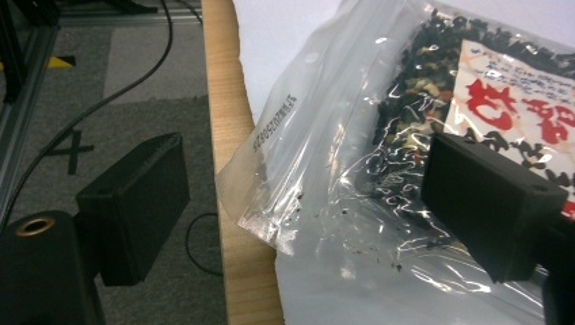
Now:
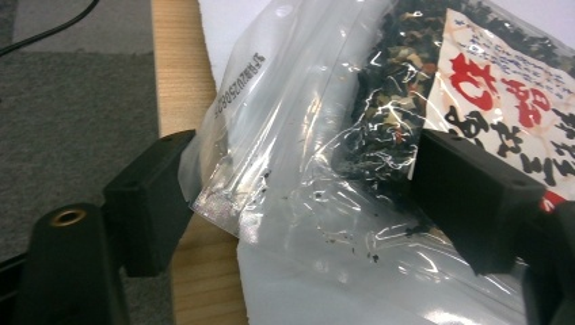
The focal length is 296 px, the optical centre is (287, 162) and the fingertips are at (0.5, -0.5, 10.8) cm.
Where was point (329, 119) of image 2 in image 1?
[352, 146]
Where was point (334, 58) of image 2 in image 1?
[356, 94]
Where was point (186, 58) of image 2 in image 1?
[234, 108]
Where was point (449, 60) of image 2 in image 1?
[465, 86]
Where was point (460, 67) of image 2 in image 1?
[477, 91]
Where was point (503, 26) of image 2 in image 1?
[525, 48]
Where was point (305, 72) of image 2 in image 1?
[331, 108]
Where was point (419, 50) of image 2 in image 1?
[435, 80]
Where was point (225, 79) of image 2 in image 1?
[263, 118]
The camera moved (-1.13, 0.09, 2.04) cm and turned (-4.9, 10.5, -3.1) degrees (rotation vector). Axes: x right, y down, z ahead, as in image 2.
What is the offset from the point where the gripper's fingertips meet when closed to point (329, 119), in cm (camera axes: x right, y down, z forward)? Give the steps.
In image 1: (352, 146)
Lens distortion: small
Without the rotation = (352, 146) rotated by (4.9, -10.5, 3.1) degrees = (298, 123)
Parallax in x = 298 - 329 = -31 px
Pixels from centre = 298 - 287 = 11 px
Depth = (focal length · move right - pixels from centre · move ahead) / parallax = (296 · (-1.13) - 11 · 2.04) / (-31) = (-334.48 - 22.44) / (-31) = -356.92 / (-31) = 11.5 cm
Right of the camera = (x - centre x) · depth / focal length = (329 - 287) · 11.5 / 296 = 1.6 cm
Down from the camera = (y - centre y) · depth / focal length = (119 - 162) · 11.5 / 296 = -1.7 cm
Offset = (right, down, depth) - fingertips = (1.6, -1.7, 11.5) - (0.5, -0.5, 10.8) = (1.1, -1.2, 0.7) cm
Would the fingertips close on that exact spot? maybe
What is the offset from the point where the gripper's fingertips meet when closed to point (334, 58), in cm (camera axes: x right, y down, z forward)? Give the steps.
In image 1: (356, 94)
Lens distortion: small
Without the rotation = (356, 94) rotated by (4.9, -10.5, 3.1) degrees = (306, 71)
Parallax in x = 306 - 334 = -28 px
Pixels from centre = 306 - 287 = 19 px
Depth = (focal length · move right - pixels from centre · move ahead) / parallax = (296 · (-1.13) - 19 · 2.04) / (-28) = (-334.48 - 38.76) / (-28) = -373.24 / (-28) = 13.3 cm
Right of the camera = (x - centre x) · depth / focal length = (334 - 287) · 13.3 / 296 = 2.1 cm
Down from the camera = (y - centre y) · depth / focal length = (58 - 162) · 13.3 / 296 = -4.7 cm
Offset = (right, down, depth) - fingertips = (2.1, -4.7, 13.3) - (0.5, -0.5, 10.8) = (1.6, -4.2, 2.5) cm
Would the fingertips close on that exact spot? no
